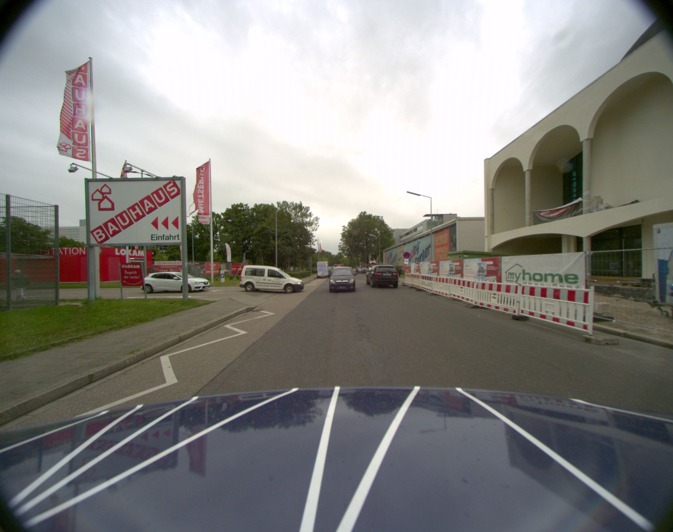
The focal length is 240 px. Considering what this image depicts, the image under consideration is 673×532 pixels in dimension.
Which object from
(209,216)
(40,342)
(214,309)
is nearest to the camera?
(40,342)

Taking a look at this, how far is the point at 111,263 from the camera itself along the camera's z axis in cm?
2406

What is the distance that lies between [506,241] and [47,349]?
26.1 m

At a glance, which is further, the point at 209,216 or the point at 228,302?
the point at 209,216

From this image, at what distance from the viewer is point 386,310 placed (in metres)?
9.00

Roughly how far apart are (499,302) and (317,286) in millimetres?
15306

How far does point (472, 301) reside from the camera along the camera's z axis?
9281 mm

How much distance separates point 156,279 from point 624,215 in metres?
27.5

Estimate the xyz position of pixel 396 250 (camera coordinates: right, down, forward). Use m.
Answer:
(15.14, -4.68, 61.21)

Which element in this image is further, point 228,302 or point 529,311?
point 228,302

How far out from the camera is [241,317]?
9.06 m

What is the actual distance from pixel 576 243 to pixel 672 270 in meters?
13.0

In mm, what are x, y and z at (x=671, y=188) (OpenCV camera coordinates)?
(16063, -3862, 11364)

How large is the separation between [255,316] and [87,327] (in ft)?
14.9

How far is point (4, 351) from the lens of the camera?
4.74 metres

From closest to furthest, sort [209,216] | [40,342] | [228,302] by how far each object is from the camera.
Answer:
1. [40,342]
2. [228,302]
3. [209,216]

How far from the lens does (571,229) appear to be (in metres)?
14.6

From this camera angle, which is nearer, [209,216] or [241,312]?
[241,312]

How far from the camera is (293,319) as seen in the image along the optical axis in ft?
26.3

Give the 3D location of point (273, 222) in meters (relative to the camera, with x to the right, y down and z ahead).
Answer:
(-17.21, -12.29, 62.93)

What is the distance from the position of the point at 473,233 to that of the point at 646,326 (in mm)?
23487

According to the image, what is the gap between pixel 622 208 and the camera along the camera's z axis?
43.9ft

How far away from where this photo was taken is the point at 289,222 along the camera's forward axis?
65.6 metres
